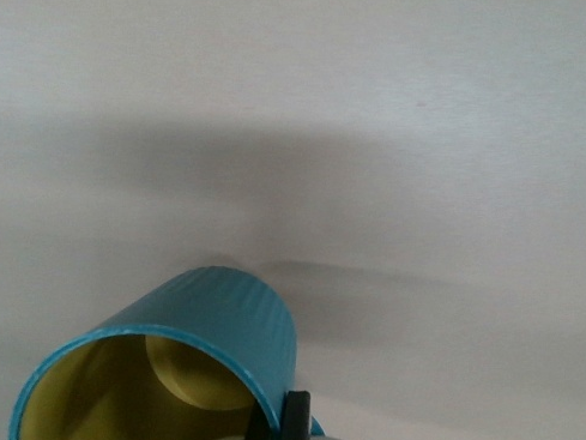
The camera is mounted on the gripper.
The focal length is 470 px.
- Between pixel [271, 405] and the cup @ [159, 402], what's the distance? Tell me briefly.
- Roughly 3.7 inches in a straight line.
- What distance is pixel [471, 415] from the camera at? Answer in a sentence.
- Pixel [471, 415] sits about 9.7 inches away.
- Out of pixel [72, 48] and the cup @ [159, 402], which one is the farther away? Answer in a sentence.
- Pixel [72, 48], it's more distant.
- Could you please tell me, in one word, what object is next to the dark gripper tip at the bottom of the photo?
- Cup
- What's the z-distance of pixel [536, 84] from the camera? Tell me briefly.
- 8.5 inches, roughly.
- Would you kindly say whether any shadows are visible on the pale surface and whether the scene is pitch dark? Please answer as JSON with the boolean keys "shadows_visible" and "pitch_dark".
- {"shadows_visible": true, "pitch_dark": false}
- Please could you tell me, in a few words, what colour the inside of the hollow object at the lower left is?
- Dark, mustard-like yellow
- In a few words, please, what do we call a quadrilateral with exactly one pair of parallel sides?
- A trapezium, or trapezoid
